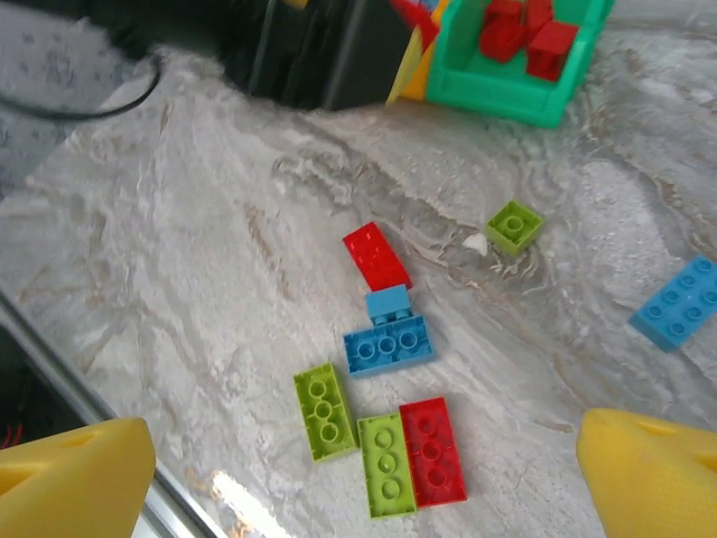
Query: Compute the depth of the spot at pixel (271,45) in camera coordinates. Roughly is fine.
Result: The spot at pixel (271,45) sits about 18 centimeters away.
Query: Relative to the camera, is the spot at pixel (383,351) nearer than the spot at pixel (75,207)?
Result: Yes.
Query: How far into the scene is the spot at pixel (523,62), counting from the camera? Roughly is fine.
Result: That's 43 centimeters.
Query: I need the actual distance from the spot at pixel (75,207) to the spot at pixel (251,305), not the on-screen one. Roughly is fine.
Result: The distance is about 28 centimeters.
